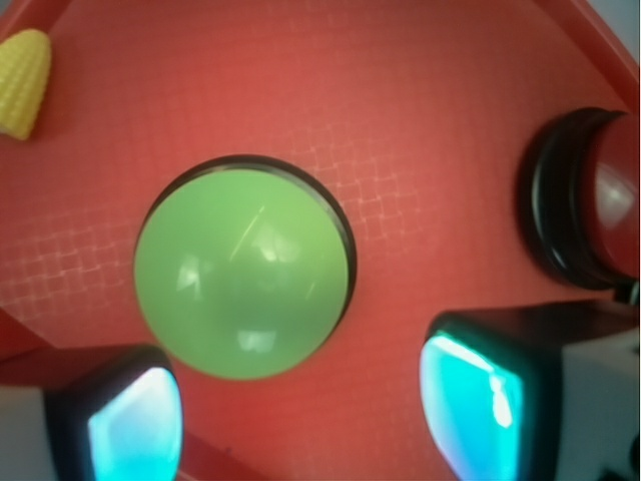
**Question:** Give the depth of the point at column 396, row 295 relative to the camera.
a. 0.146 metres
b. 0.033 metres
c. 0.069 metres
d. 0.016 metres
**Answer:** a.

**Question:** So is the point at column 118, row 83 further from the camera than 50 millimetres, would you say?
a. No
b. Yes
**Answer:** b.

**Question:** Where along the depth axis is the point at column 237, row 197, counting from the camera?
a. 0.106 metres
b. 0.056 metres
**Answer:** a.

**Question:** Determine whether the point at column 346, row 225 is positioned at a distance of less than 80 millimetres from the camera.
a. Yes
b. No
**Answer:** b.

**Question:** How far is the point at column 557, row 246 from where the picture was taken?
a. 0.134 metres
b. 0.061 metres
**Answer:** a.

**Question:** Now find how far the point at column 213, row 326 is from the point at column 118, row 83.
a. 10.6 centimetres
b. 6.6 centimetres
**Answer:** a.

